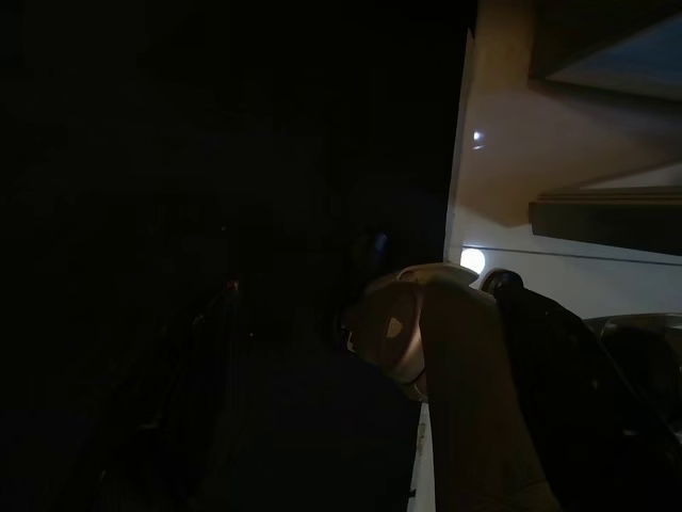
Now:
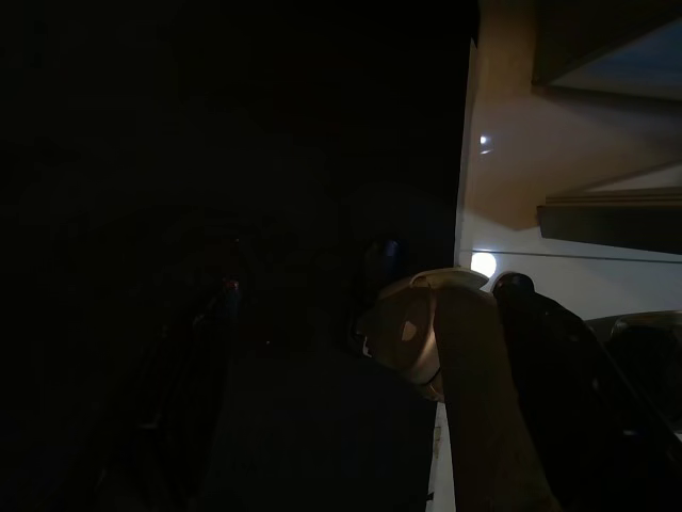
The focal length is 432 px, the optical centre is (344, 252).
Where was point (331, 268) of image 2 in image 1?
[318, 260]
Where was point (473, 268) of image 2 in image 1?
[463, 264]
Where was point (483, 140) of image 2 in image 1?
[476, 135]
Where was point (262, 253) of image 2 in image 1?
[247, 243]
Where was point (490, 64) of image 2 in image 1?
[487, 56]
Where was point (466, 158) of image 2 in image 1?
[459, 152]
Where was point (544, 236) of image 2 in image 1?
[535, 233]
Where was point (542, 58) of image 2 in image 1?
[540, 51]
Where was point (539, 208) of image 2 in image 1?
[531, 205]
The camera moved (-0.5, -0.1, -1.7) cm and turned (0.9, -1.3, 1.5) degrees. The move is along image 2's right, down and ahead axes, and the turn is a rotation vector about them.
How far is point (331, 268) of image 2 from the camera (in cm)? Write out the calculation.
Same point in image 1: (318, 260)
Lens distortion: small
With the camera's turn undone = (318, 260) rotated by (-0.9, 1.3, -1.5) degrees = (328, 267)
Disparity in x = 328 − 331 = -3 px, too small to triangulate
Depth ≈ 64.9 cm
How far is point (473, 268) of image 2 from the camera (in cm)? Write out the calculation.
Same point in image 1: (463, 264)
Lens distortion: small
With the camera's turn undone = (463, 264) rotated by (-0.9, 1.3, -1.5) degrees = (474, 268)
Disparity in x = 474 − 473 = 1 px, too small to triangulate
Depth ≈ 69.5 cm
